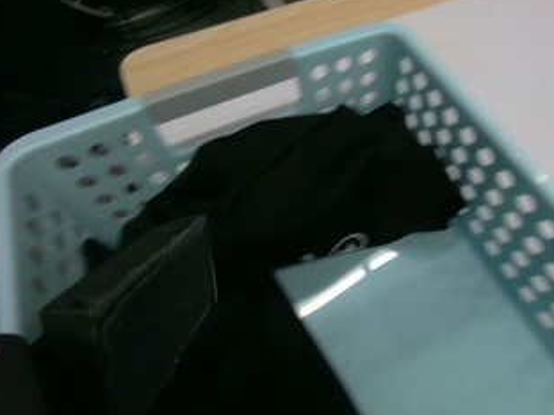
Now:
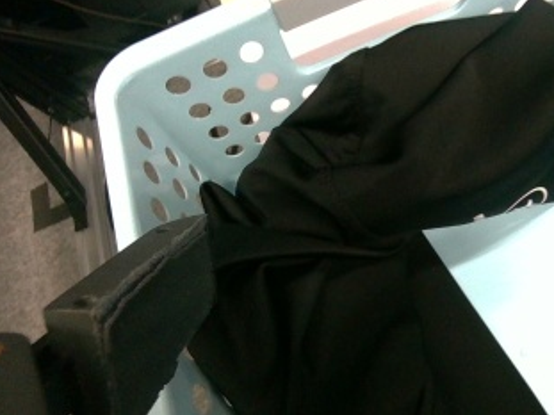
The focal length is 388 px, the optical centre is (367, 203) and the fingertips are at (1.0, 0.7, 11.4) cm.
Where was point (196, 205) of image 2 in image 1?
[77, 256]
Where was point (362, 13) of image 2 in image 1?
[221, 112]
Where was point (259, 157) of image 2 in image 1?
[137, 217]
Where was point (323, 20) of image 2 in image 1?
[191, 116]
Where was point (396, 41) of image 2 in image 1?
[246, 132]
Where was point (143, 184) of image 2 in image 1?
[25, 237]
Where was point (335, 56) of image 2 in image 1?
[200, 142]
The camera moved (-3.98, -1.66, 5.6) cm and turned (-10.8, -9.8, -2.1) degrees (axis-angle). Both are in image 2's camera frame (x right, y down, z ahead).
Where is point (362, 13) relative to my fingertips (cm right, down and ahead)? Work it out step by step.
Same point in image 1: (221, 112)
Lens distortion: small
Without the rotation = (221, 112) rotated by (10.8, 9.8, 2.1) degrees = (291, 32)
Disparity in x = 291 - 362 = -71 px
Pixels from centre = 291 - 367 = -76 px
Depth = (focal length × move right - pixels from centre × move ahead) / disparity = (388 × (-3.98) - (-76) × 5.6) / (-71) = (-1544.24 - (-425.6)) / (-71) = -1118.64 / (-71) = 15.8 cm
Right of the camera = (x - centre x) × depth / focal length = (362 - 367) × 15.8 / 388 = -0.2 cm
Down from the camera = (y - centre y) × depth / focal length = (13 - 203) × 15.8 / 388 = -7.7 cm
Offset = (right, down, depth) - fingertips = (-0.2, -7.7, 15.8) - (1.0, 0.7, 11.4) = (-1.2, -8.4, 4.4) cm
Between the fingers? no
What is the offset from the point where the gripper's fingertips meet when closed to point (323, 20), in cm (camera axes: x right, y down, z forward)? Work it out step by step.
Same point in image 1: (191, 116)
Lens distortion: small
Without the rotation = (191, 116) rotated by (10.8, 9.8, 2.1) degrees = (262, 37)
Disparity in x = 262 - 323 = -61 px
Pixels from centre = 262 - 367 = -105 px
Depth = (focal length × move right - pixels from centre × move ahead) / disparity = (388 × (-3.98) - (-105) × 5.6) / (-61) = (-1544.24 - (-588)) / (-61) = -956.24 / (-61) = 15.7 cm
Right of the camera = (x - centre x) × depth / focal length = (323 - 367) × 15.7 / 388 = -1.8 cm
Down from the camera = (y - centre y) × depth / focal length = (20 - 203) × 15.7 / 388 = -7.4 cm
Offset = (right, down, depth) - fingertips = (-1.8, -7.4, 15.7) - (1.0, 0.7, 11.4) = (-2.8, -8.1, 4.3) cm
Between the fingers? no
